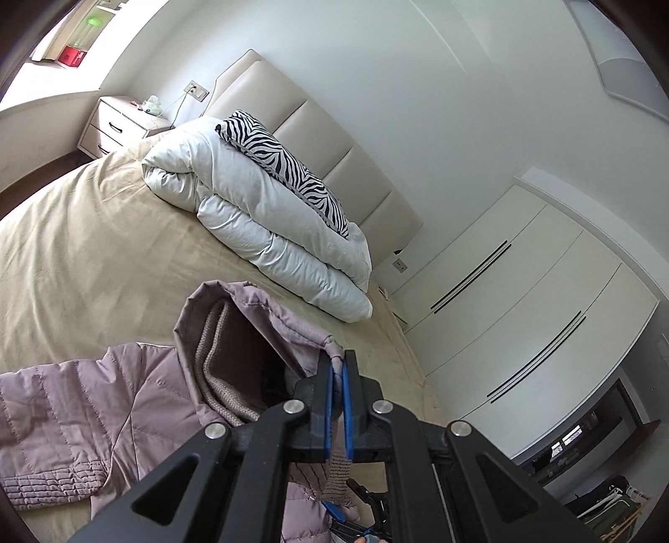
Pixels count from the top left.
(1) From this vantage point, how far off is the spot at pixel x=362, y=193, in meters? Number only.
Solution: 1.63
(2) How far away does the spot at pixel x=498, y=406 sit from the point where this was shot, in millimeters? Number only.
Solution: 1386
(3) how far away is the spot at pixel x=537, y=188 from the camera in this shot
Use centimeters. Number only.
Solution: 179
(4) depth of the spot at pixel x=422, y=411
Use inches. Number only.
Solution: 38
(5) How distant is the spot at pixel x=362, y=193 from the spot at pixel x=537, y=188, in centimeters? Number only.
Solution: 184
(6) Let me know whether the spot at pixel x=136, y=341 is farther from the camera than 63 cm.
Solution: No.
